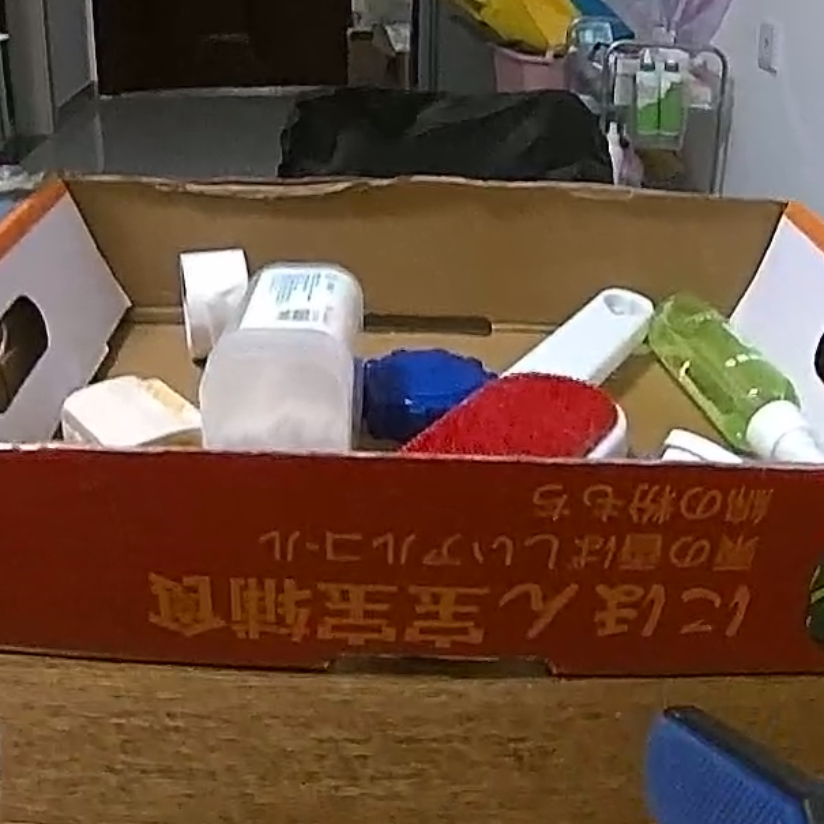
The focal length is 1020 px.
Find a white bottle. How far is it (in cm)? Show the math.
Position in the image: (279, 384)
Opposite edges: (213, 352), (354, 364)
Size in the image = √((354 - 213)² + (364 - 352)²) = 142 px
Real size ≈ 4.1 cm
Distance = focal length · real size / size in the image = 1020 · 4.1 / 142 = 29.5 cm
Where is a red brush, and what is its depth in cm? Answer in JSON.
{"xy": [522, 414], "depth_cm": 32.7}
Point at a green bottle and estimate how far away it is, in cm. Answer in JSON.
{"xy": [726, 377], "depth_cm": 36.6}
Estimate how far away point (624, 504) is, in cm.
23.4
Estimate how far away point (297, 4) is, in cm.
434.4
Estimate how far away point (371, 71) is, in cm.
413.9
